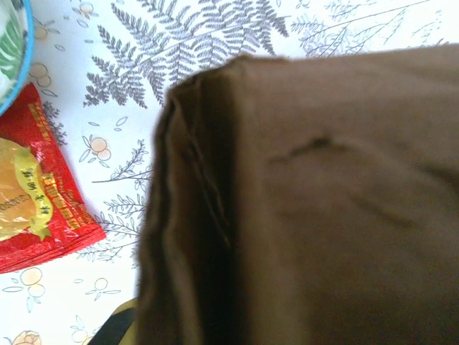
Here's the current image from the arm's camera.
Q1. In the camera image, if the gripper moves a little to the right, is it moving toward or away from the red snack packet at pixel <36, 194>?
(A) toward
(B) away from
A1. B

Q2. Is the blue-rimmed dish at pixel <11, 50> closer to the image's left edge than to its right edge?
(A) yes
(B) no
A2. A

